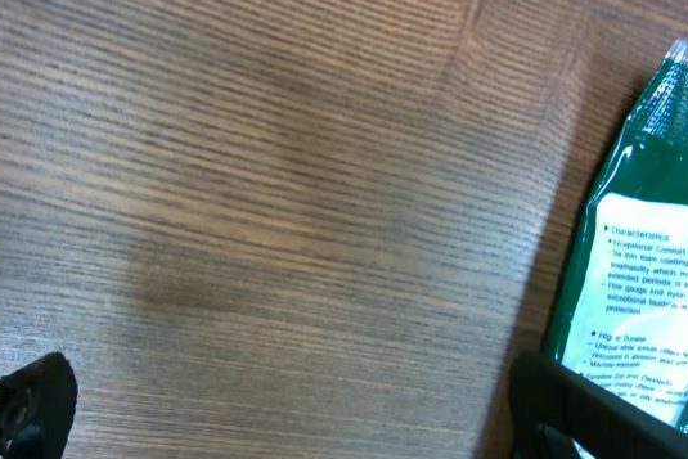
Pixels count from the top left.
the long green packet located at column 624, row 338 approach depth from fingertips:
4 centimeters
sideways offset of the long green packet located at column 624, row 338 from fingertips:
11 centimeters to the right
